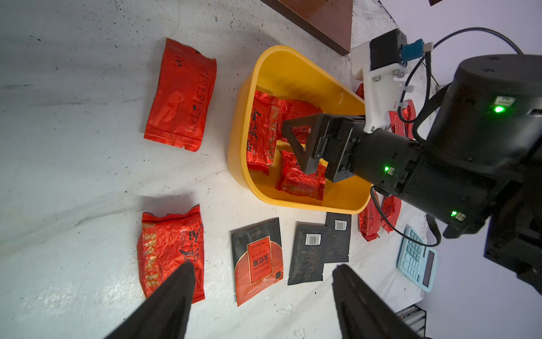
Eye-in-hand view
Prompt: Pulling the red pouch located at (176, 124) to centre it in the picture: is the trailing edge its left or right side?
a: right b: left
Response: b

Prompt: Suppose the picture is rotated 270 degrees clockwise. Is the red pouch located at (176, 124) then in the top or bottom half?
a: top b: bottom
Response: b

